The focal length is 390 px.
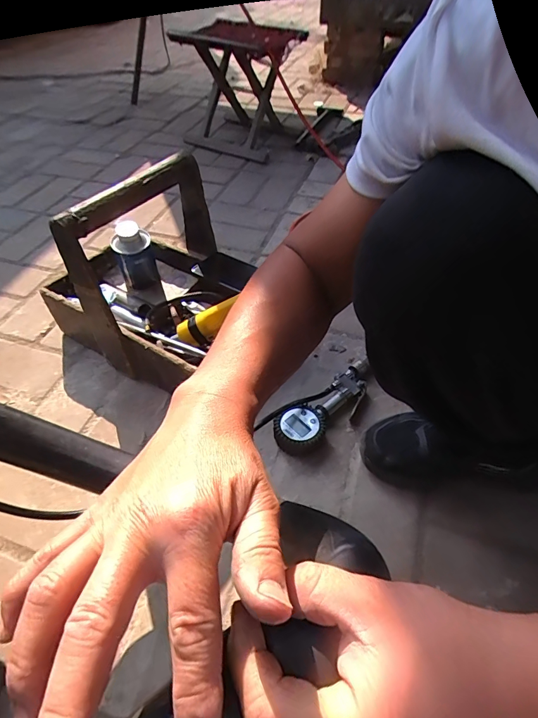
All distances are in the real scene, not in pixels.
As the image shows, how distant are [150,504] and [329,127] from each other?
1.511 m

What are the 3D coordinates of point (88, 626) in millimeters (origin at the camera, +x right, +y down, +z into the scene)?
(-65, 96, 141)

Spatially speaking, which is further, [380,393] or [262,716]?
[380,393]

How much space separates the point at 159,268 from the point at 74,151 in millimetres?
745

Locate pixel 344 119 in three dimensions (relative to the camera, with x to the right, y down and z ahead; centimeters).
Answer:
(27.4, -87.3, 144.2)

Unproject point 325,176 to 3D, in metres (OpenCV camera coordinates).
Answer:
(0.165, -0.538, 1.163)

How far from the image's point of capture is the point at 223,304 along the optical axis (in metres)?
0.605

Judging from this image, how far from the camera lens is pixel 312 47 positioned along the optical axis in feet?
6.490

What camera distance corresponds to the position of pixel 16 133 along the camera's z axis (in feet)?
4.116

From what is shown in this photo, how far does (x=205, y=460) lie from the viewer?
0.639 feet

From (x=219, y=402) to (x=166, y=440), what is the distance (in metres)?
0.039

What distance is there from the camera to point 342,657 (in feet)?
0.563

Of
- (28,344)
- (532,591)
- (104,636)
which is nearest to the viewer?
(104,636)

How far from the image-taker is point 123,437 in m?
0.595

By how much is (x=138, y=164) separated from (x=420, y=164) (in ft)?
3.963

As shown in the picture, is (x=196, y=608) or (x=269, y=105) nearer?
(x=196, y=608)

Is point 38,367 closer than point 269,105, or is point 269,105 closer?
point 38,367

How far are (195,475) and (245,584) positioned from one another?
53 millimetres

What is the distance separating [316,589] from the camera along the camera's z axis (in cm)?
18.1

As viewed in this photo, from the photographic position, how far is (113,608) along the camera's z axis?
5.81 inches

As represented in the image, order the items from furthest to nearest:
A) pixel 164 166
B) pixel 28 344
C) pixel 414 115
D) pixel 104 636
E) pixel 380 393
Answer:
pixel 28 344, pixel 380 393, pixel 164 166, pixel 414 115, pixel 104 636

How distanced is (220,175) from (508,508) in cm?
105.7

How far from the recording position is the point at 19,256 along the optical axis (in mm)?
864
